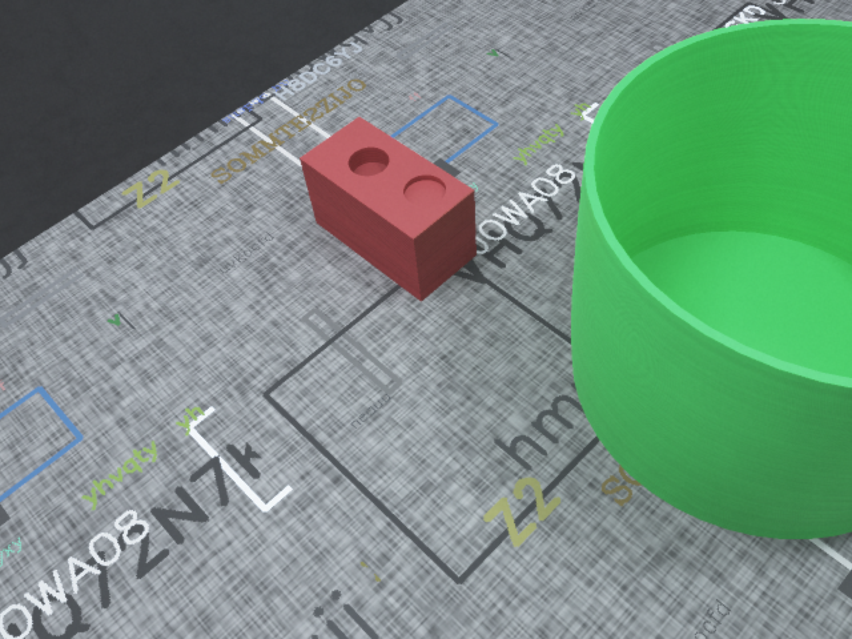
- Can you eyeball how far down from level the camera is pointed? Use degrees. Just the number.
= 54
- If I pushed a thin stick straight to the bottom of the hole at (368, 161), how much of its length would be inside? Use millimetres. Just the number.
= 10
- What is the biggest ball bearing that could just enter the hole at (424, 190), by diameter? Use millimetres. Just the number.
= 21
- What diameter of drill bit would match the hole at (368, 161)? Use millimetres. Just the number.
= 21
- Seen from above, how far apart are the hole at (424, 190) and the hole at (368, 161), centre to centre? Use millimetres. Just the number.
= 36
